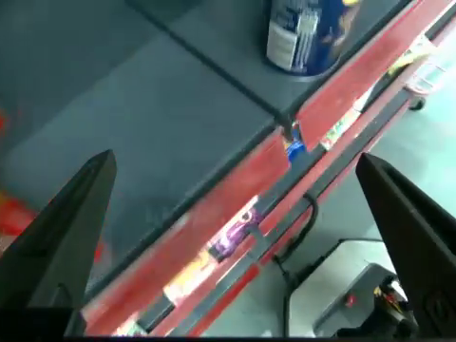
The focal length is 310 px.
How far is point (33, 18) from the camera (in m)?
0.31
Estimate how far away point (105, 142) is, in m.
0.25
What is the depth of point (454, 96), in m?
1.23
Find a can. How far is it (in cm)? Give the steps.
Pixel: (309, 24)
Endpoints: (268, 38), (344, 38)
Size in pixels = 344 − 268 = 76 px
Actual size ≈ 5.5 cm
Depth = focal length × actual size / size in pixels = 310 × 5.5 / 76 = 22.4 cm
